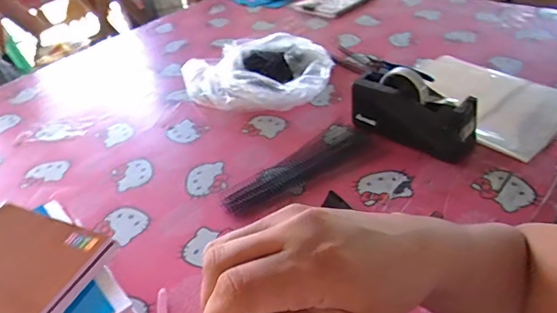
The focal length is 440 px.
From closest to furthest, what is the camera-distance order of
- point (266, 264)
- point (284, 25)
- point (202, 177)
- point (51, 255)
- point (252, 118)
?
point (266, 264) < point (51, 255) < point (202, 177) < point (252, 118) < point (284, 25)

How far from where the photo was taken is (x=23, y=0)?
1909mm

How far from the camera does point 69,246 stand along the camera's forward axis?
56.0 centimetres

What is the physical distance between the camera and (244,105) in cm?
87.9

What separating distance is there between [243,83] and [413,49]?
43.9 cm

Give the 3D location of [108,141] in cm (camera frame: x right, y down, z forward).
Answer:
(-33.6, -3.0, 86.9)

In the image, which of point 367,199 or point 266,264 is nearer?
point 266,264

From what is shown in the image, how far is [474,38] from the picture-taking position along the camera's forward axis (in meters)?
1.063

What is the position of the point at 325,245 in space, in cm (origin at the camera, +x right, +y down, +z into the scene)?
(1.9, 3.6, 17.8)

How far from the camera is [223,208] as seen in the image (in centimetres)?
66.7

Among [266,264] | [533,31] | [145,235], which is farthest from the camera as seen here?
[533,31]

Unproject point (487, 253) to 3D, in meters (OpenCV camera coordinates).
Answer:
(0.153, 0.071, 0.323)

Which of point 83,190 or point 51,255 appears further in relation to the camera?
point 83,190

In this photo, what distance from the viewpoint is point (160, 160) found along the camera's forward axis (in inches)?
31.56

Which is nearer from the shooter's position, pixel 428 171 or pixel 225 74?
pixel 428 171

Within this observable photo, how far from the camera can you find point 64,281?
0.520 metres

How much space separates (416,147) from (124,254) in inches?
18.85

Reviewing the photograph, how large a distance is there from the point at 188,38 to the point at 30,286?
0.916 meters

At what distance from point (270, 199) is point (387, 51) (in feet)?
1.883

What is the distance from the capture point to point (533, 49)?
3.411ft

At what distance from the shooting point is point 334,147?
752mm

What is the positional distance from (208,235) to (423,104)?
398mm

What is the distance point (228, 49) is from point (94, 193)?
1.537ft
